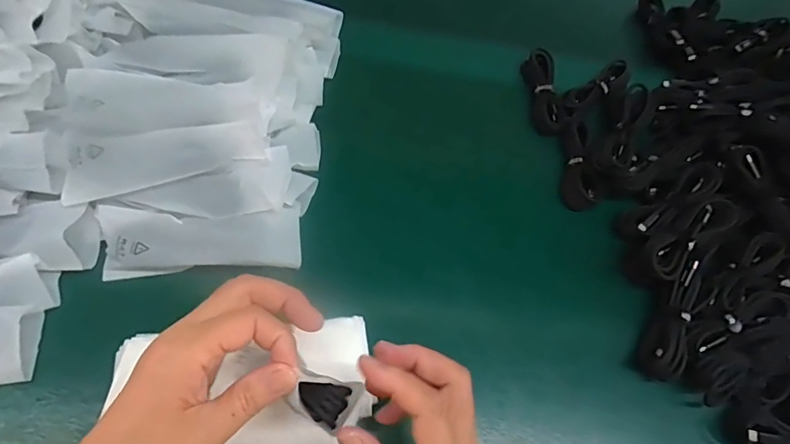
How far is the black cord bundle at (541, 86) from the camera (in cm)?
52.1
